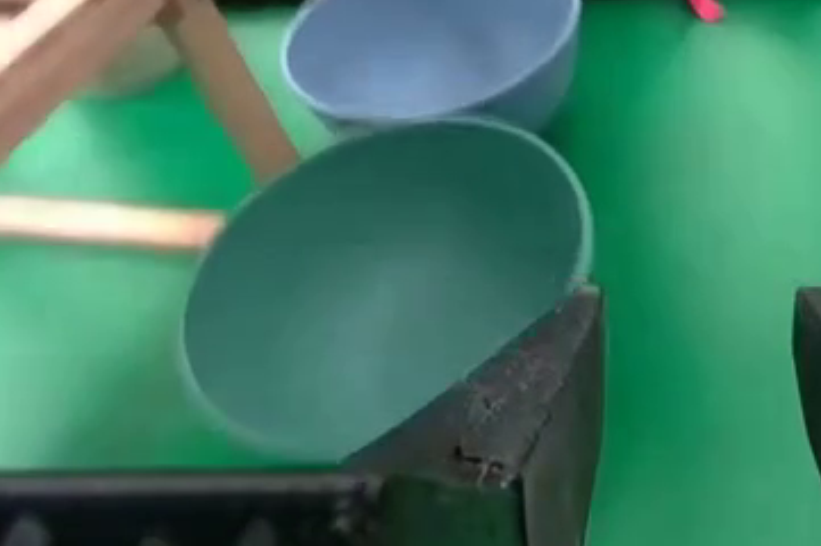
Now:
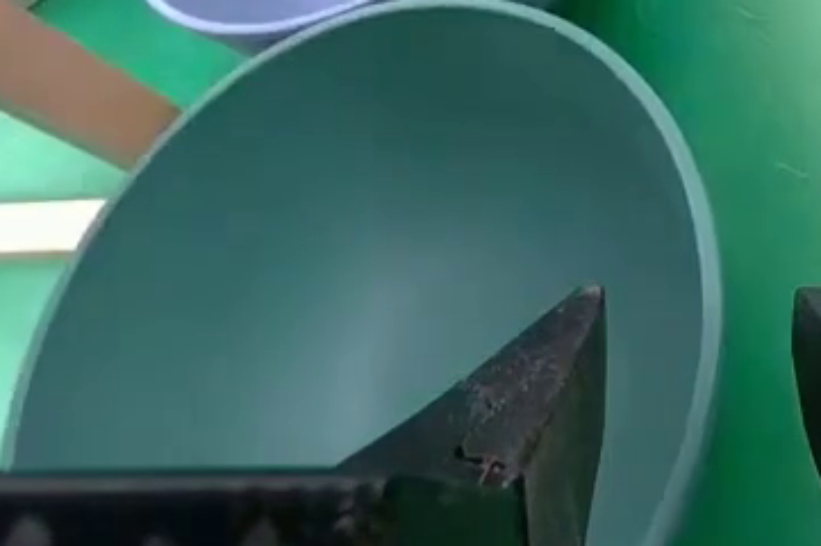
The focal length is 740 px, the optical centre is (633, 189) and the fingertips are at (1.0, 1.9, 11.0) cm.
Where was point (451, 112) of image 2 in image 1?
[462, 189]
